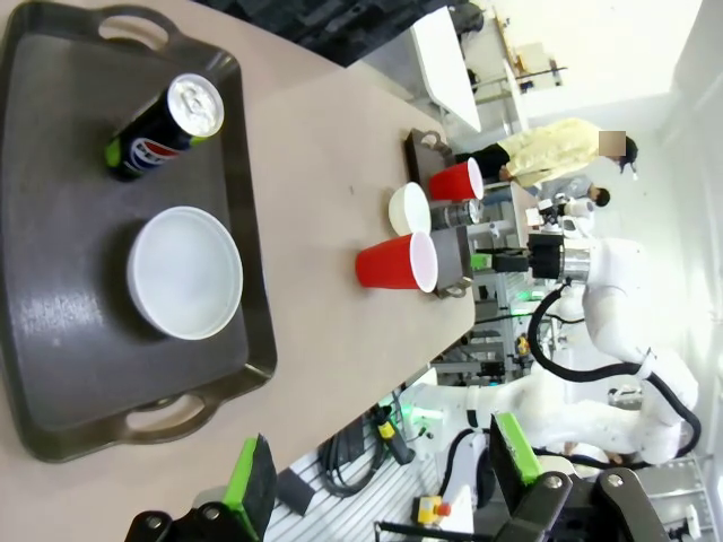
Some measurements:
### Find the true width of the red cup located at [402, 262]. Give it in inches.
3 inches, roughly.

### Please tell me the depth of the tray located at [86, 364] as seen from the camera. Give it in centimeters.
It's 29 centimeters away.

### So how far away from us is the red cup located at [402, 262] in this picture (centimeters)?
62 centimeters.

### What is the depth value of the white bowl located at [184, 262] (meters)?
Roughly 0.37 meters from the viewpoint.

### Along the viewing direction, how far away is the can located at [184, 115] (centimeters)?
About 27 centimeters.

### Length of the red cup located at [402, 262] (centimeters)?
Approximately 13 centimeters.

